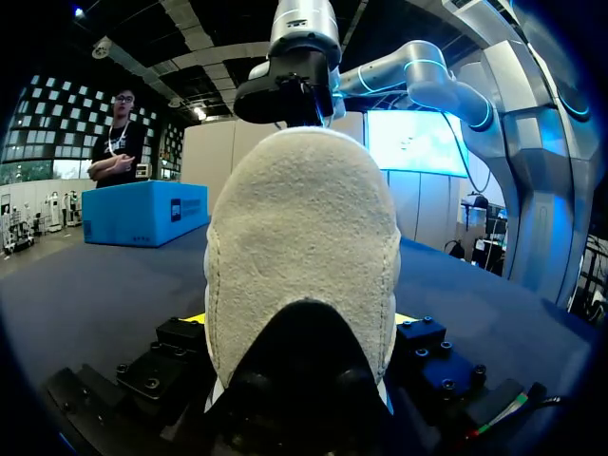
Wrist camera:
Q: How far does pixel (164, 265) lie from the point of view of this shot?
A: 0.260 metres.
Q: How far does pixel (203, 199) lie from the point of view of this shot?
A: 0.636 metres.
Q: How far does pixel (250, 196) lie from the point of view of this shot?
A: 0.070 metres.
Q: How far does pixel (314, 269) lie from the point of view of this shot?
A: 0.067 metres.
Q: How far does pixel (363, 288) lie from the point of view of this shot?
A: 0.067 metres.
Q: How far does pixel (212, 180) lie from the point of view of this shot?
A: 2.337 metres.
